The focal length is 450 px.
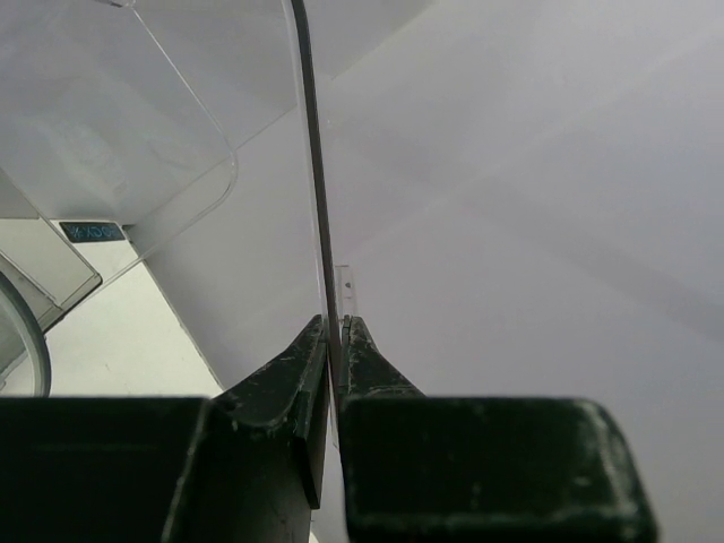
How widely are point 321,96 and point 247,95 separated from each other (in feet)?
0.46

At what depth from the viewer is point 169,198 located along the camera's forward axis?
73.6 centimetres

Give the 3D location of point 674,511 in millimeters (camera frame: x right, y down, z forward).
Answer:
(453, 332, 620)

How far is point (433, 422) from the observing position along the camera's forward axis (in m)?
0.03

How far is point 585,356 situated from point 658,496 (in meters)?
0.22

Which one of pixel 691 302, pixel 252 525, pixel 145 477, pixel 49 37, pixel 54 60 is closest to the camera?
pixel 145 477

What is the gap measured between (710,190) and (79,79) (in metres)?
0.75

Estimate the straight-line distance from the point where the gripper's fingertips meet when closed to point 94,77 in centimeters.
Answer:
40.3

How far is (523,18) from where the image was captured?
631 millimetres

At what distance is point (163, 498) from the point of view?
3.0 cm

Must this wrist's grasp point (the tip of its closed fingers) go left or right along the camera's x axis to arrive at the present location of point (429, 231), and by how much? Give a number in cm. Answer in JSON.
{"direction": "right", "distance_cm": 12.0}

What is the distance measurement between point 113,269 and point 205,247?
153 mm

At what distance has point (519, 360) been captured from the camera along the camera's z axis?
65.5 cm

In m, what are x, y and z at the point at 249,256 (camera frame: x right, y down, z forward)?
(-0.172, -0.033, 0.736)

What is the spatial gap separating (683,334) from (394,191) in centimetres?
45.0

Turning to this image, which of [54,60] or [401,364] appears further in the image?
[401,364]

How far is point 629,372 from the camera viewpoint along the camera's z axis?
62.0 centimetres

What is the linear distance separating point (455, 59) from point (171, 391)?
62.4 centimetres

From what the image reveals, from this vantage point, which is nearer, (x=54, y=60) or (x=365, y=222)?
(x=54, y=60)

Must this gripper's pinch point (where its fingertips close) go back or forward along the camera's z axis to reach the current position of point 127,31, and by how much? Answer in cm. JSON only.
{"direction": "forward", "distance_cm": 23.2}

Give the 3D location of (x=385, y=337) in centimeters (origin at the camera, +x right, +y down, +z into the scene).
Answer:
(5.0, 9.7, 70.1)

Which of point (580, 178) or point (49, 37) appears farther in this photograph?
point (580, 178)

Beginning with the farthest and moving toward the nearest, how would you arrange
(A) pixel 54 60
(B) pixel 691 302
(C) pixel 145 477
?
(B) pixel 691 302
(A) pixel 54 60
(C) pixel 145 477

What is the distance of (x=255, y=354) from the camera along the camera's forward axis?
750 millimetres

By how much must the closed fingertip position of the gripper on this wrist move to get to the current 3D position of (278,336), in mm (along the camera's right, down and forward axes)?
(-119, 84, 590)

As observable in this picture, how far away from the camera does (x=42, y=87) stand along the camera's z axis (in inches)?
15.08

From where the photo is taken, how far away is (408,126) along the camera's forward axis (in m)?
0.67
